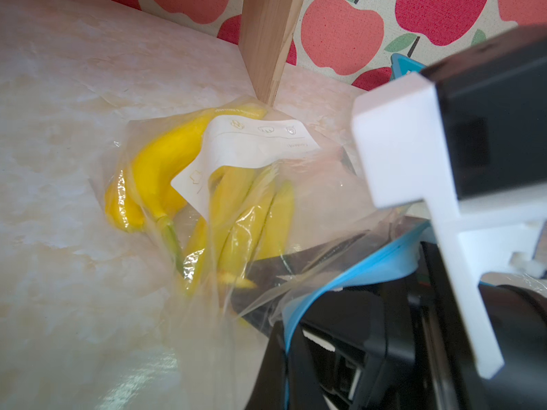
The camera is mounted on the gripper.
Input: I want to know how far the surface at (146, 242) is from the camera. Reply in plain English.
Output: The camera is 24.3 cm from the surface at (146, 242).
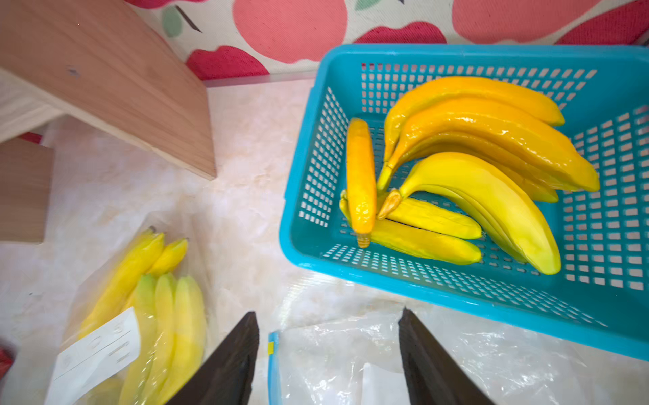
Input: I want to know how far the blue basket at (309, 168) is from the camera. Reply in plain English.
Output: The camera is 27.5 cm from the blue basket at (309, 168).
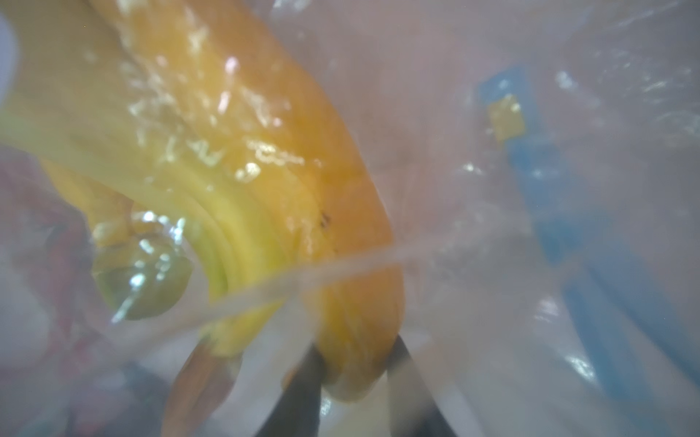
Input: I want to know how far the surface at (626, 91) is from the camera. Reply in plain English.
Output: The camera is 7.4 cm from the surface at (626, 91).
